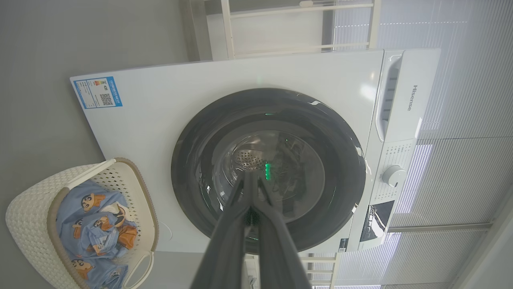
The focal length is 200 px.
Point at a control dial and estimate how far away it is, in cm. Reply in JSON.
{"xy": [393, 175], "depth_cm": 46.1}
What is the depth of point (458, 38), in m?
1.013
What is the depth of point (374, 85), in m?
0.389
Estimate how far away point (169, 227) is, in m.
0.614
